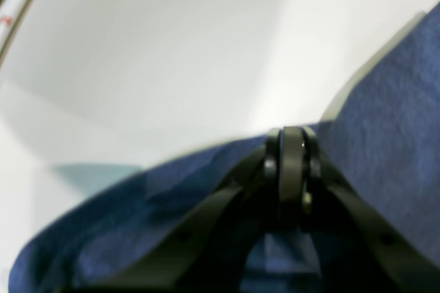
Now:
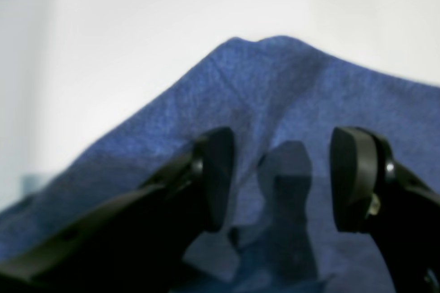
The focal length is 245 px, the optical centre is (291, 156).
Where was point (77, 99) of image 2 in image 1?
[282, 50]
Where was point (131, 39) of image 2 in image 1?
[326, 17]
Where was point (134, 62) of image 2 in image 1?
[324, 34]
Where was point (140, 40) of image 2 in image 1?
[332, 19]
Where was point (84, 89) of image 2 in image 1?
[288, 44]
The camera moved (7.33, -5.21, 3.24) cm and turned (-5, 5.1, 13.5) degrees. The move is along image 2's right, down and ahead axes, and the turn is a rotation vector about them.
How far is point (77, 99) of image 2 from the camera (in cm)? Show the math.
Match in image 1: (282, 50)
Lens distortion: small
Corrected for the turn = (282, 50) rotated by (5, -5.1, -13.5) degrees = (231, 30)
Parallax in x = 231 - 77 = 154 px
Pixels from centre = 231 - 291 = -60 px
Depth = (focal length * move right - pixels from centre * move ahead) / parallax = (245 * 7.33 - (-60) * 3.24) / 154 = (1795.85 - (-194.4)) / 154 = 1990.25 / 154 = 12.9 cm
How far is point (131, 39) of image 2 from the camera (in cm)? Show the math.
Match in image 1: (326, 17)
Lens distortion: small
Corrected for the turn = (326, 17) rotated by (5, -5.1, -13.5) degrees = (268, -14)
Parallax in x = 268 - 131 = 137 px
Pixels from centre = 268 - 291 = -23 px
Depth = (focal length * move right - pixels from centre * move ahead) / parallax = (245 * 7.33 - (-23) * 3.24) / 137 = (1795.85 - (-74.52)) / 137 = 1870.37 / 137 = 13.7 cm
